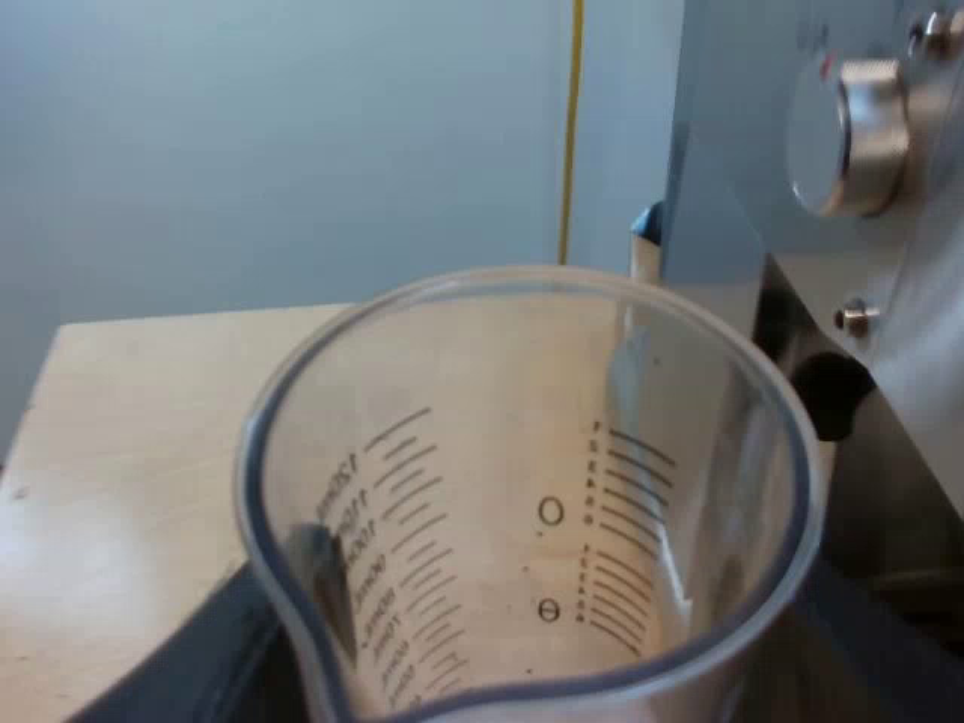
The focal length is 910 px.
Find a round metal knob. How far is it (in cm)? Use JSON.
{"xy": [848, 136], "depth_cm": 21.4}
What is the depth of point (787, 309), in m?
0.303
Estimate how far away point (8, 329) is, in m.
1.248
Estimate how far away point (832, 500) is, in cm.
35.0
